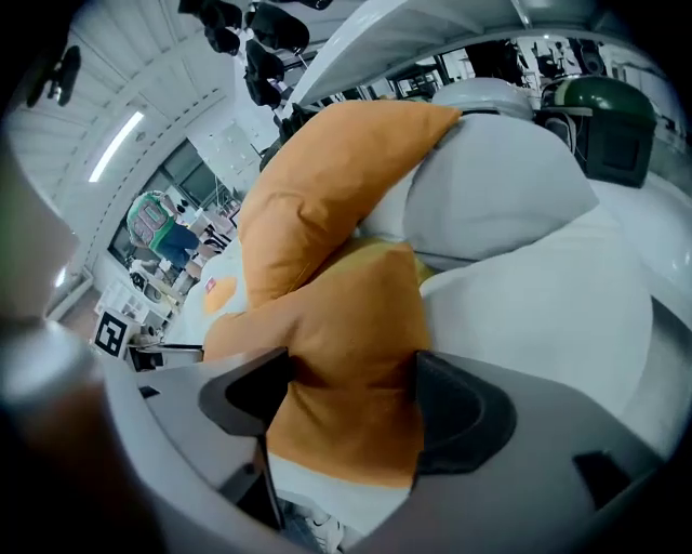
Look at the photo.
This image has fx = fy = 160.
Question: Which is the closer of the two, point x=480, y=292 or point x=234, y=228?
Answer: Point x=480, y=292 is closer to the camera.

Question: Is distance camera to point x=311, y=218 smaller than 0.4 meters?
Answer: Yep.

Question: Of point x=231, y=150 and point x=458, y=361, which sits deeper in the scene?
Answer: That would be point x=231, y=150.

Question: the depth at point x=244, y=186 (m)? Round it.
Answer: 2.8 meters from the camera.

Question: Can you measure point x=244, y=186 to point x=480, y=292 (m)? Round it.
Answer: roughly 3.8 meters

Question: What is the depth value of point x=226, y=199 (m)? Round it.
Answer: Estimated at 3.1 meters.

